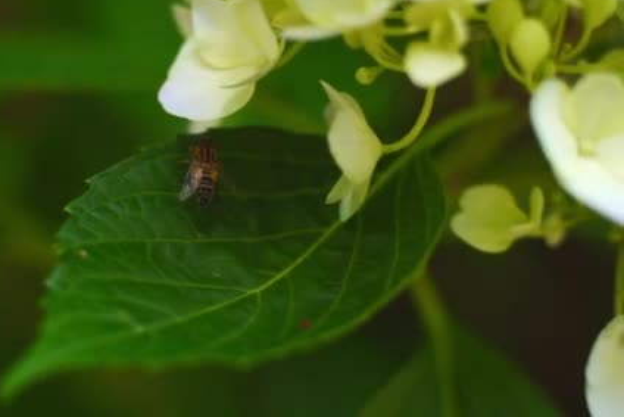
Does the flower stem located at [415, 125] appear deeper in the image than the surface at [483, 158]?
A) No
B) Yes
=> A
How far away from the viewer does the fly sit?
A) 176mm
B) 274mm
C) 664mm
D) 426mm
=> B
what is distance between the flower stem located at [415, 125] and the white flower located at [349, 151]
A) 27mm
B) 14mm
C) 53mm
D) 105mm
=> B
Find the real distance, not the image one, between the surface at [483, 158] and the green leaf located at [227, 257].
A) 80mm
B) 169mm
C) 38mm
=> A
